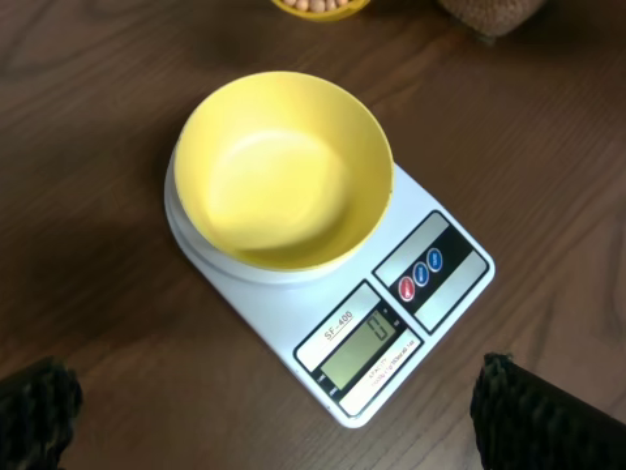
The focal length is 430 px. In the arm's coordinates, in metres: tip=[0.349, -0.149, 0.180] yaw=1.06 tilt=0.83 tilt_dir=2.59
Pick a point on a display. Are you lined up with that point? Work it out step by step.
Display: pixel (364, 344)
Going straight down, the gripper lands at: (264, 396)
Offset right in the picture ~ 0.062 m
Offset up in the picture ~ 0.031 m
Picture right, in the arm's axes = (cos(yaw), sin(yaw)) = (cos(1.06), sin(1.06)) = (0.489, 0.872)
Picture up, in the arm's axes = (-sin(yaw), cos(yaw)) = (-0.872, 0.489)
Move = offset right * picture right + offset up * picture up = 0.062 * (0.489, 0.872) + 0.031 * (-0.872, 0.489) = (0.003, 0.069) m
Goal = tip + move = (0.349, -0.149) + (0.003, 0.069) = (0.352, -0.080) m
Distance to move = sqrt(0.003**2 + 0.069**2) = 0.069 m
Lined up (within 0.02 m)? 0.069 >= 0.02, so no
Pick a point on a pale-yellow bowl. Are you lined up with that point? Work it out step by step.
Pale-yellow bowl: pixel (283, 154)
Going straight down, the gripper lands at: (264, 396)
Offset right in the picture ~ 0.009 m
Offset up in the picture ~ 0.150 m
Picture right, in the arm's axes = (cos(yaw), sin(yaw)) = (cos(1.06), sin(1.06)) = (0.489, 0.872)
Picture up, in the arm's axes = (-sin(yaw), cos(yaw)) = (-0.872, 0.489)
Move = offset right * picture right + offset up * picture up = 0.009 * (0.489, 0.872) + 0.150 * (-0.872, 0.489) = (-0.126, 0.081) m
Goal = tip + move = (0.349, -0.149) + (-0.126, 0.081) = (0.223, -0.068) m
Distance to move = sqrt((-0.126)**2 + 0.081**2) = 0.150 m
Lined up (within 0.02 m)? 0.150 >= 0.02, so no
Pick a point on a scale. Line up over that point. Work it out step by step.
Scale: pixel (352, 317)
Going straight down, the gripper lands at: (264, 396)
Offset right in the picture ~ 0.055 m
Offset up in the picture ~ 0.047 m
Picture right, in the arm's axes = (cos(yaw), sin(yaw)) = (cos(1.06), sin(1.06)) = (0.489, 0.872)
Picture up, in the arm's axes = (-sin(yaw), cos(yaw)) = (-0.872, 0.489)
Move = offset right * picture right + offset up * picture up = 0.055 * (0.489, 0.872) + 0.047 * (-0.872, 0.489) = (-0.014, 0.071) m
Goal = tip + move = (0.349, -0.149) + (-0.014, 0.071) = (0.335, -0.078) m
Distance to move = sqrt((-0.014)**2 + 0.071**2) = 0.072 m
Lined up before moving (within 0.02 m)? 0.072 >= 0.02, so no
